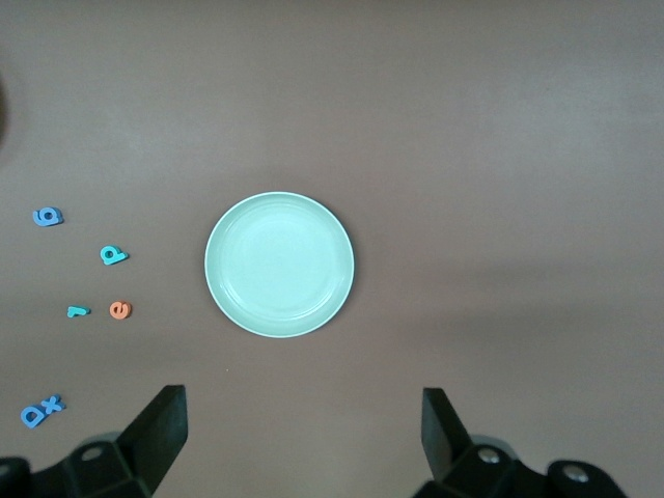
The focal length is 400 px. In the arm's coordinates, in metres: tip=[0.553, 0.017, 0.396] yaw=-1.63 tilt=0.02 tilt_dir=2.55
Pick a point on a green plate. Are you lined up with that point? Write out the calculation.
Green plate: at (280, 265)
Where the gripper would land: (326, 257)
Error right in the image ≈ -0.064 m
Error up in the image ≈ -0.010 m
Image right, in the arm's axes = (cos(yaw), sin(yaw)) = (cos(-1.63), sin(-1.63)) = (-0.059, -0.998)
Image up, in the arm's axes = (-sin(yaw), cos(yaw)) = (0.998, -0.059)
Move = error right * image right + error up * image up = -0.064 * (-0.059, -0.998) + (-0.010) * (0.998, -0.059) = (-0.006, 0.064) m
Goal = tip + move = (0.553, 0.017) + (-0.006, 0.064) = (0.547, 0.081) m
Length of the move = sqrt((-0.006)^2 + 0.064^2) = 0.064 m
Lined up (within 0.02 m)? 0.064 >= 0.02, so no
